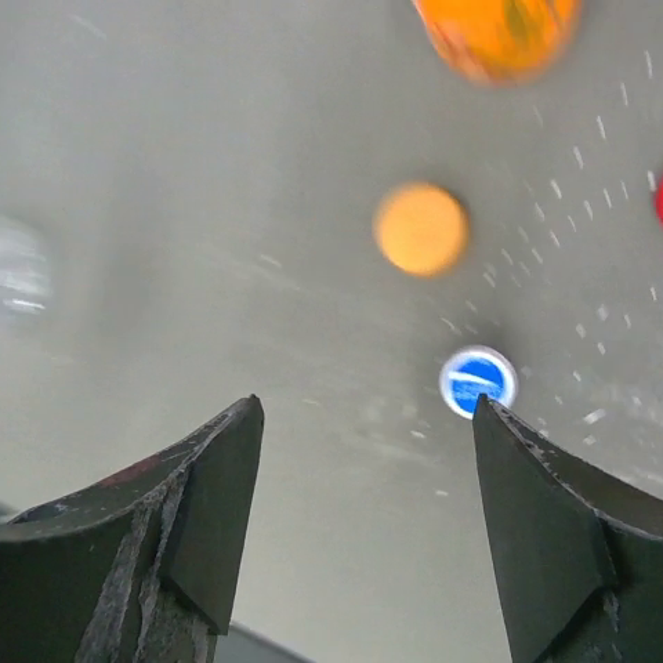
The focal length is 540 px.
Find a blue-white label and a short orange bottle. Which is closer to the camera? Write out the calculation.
Blue-white label: pixel (475, 372), depth ≈ 23.7 cm
Short orange bottle: pixel (491, 40), depth ≈ 19.8 cm
Depths: 19.8 < 23.7
Closer to the camera: short orange bottle
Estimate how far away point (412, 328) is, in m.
0.253
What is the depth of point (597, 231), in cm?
22.9
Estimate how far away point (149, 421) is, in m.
0.296
